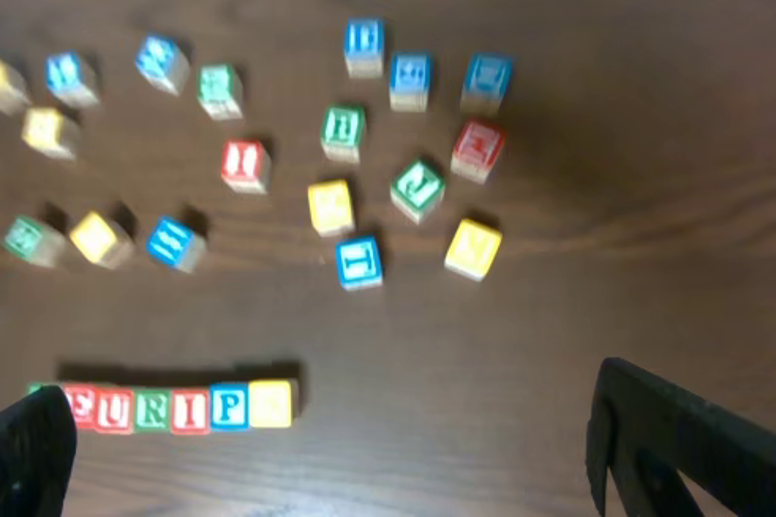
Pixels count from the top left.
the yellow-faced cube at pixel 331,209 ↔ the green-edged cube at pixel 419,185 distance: 6.8 centimeters
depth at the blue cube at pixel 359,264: 37.4 centimeters
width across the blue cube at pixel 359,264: 3.2 centimeters
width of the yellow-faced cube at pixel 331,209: 3.2 centimeters
